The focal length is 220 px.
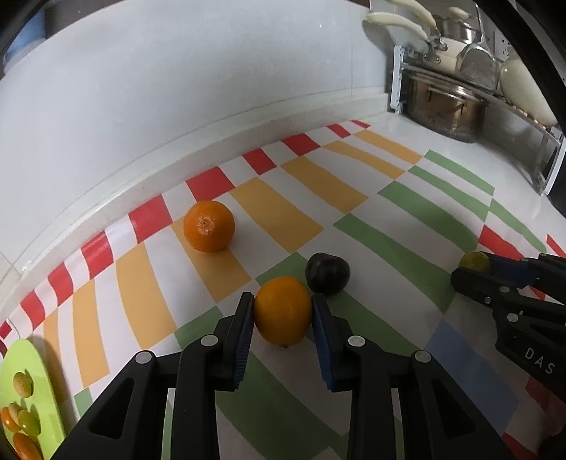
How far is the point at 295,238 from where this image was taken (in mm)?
178

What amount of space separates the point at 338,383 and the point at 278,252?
116 mm

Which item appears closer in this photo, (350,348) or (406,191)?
(350,348)

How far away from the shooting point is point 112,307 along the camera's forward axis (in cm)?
14.1

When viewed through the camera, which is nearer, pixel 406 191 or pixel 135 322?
pixel 135 322

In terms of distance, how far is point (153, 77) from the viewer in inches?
6.18

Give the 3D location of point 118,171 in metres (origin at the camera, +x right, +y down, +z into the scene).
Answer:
(-0.173, -0.064, 0.185)

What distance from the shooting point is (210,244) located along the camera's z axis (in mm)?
161

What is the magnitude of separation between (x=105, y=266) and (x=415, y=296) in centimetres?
27.6

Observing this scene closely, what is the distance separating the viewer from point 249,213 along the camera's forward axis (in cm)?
20.4

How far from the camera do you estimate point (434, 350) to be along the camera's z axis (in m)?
0.101

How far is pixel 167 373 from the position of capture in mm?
59

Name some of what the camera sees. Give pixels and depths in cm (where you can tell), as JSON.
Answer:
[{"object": "green plate", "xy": [30, 359]}, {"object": "plum", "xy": [327, 274], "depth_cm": 12.8}, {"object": "orange", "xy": [283, 310], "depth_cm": 10.1}]

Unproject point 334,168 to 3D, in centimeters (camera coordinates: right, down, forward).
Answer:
(5.9, -7.2, 24.7)

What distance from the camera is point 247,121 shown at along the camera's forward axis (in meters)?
0.255

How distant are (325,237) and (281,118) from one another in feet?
0.613

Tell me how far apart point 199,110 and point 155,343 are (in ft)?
0.757

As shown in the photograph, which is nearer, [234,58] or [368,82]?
[234,58]
